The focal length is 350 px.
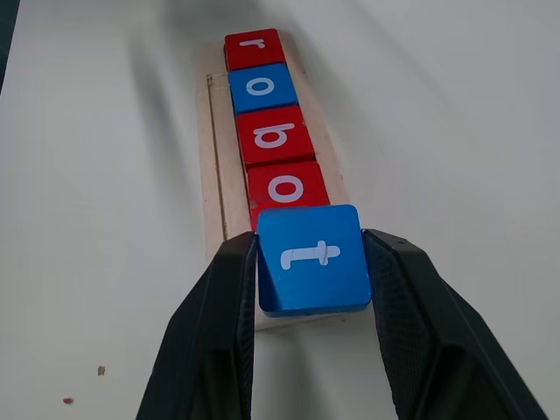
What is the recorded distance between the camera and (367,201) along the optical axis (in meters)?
0.149

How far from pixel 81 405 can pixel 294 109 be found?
0.145 metres

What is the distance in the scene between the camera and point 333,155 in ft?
0.522

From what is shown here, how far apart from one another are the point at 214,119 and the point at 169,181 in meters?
0.039

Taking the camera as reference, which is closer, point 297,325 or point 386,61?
point 297,325

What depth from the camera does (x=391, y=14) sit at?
214mm

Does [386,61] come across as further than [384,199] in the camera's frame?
Yes

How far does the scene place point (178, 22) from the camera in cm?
22.1

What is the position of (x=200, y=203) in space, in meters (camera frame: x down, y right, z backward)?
(-0.003, -0.034, -0.153)

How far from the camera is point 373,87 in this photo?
0.184 metres

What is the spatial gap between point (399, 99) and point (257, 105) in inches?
2.94

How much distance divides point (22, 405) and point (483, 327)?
144 millimetres

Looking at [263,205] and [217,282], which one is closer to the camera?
[217,282]

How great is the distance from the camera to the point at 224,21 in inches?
8.63

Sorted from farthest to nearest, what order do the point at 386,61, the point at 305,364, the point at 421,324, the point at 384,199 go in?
the point at 386,61
the point at 384,199
the point at 305,364
the point at 421,324

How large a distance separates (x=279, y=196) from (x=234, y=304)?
78 mm

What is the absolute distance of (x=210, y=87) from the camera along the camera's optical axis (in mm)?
181

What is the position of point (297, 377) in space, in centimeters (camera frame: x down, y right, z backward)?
(5.7, 0.7, -11.6)

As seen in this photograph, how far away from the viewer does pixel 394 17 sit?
0.212m

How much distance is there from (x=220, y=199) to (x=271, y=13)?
142mm

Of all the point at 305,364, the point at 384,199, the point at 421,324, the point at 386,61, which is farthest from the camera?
the point at 386,61

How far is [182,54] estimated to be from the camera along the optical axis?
204mm

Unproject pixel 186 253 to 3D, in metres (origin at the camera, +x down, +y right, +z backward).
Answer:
(0.018, -0.037, -0.141)
